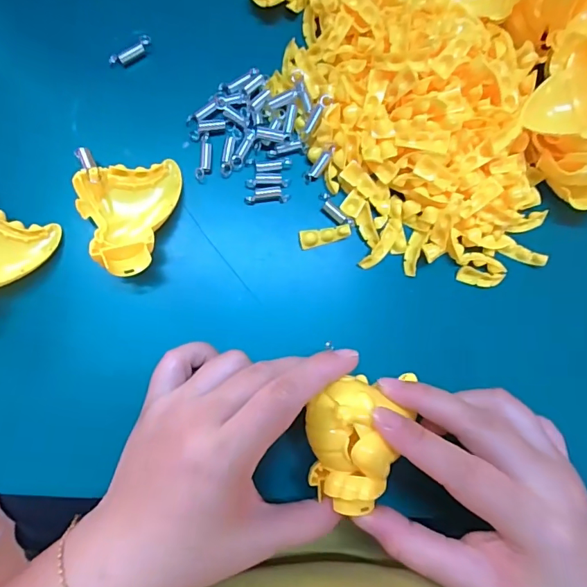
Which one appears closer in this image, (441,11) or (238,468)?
(238,468)

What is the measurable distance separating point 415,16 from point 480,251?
14.4cm

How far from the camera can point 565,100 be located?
0.262 m

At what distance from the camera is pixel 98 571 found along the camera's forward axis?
202 millimetres

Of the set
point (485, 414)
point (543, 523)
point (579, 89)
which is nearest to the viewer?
point (543, 523)

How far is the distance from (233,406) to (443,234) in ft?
0.521

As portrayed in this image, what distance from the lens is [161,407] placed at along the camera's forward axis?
0.224m

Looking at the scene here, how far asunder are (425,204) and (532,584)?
195 millimetres

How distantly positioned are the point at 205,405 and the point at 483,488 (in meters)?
0.131

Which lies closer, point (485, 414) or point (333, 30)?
point (485, 414)

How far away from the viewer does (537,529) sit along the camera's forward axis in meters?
0.193

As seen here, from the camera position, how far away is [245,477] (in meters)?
0.204

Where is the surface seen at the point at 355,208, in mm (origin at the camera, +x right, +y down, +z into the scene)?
(37, -51, 273)

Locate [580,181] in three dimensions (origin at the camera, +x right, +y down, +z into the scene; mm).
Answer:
(165, -65, 271)

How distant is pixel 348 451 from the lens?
0.217 meters

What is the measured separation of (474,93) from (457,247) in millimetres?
85

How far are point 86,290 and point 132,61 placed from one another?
14.0cm

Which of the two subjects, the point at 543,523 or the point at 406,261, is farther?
the point at 406,261

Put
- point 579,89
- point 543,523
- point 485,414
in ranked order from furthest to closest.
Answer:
point 579,89 > point 485,414 > point 543,523

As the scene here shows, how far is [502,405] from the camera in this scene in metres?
0.227

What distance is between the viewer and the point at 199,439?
0.203 metres

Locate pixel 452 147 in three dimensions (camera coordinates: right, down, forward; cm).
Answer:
(8.8, -8.2, 25.9)

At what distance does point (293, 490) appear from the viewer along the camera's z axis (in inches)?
10.28
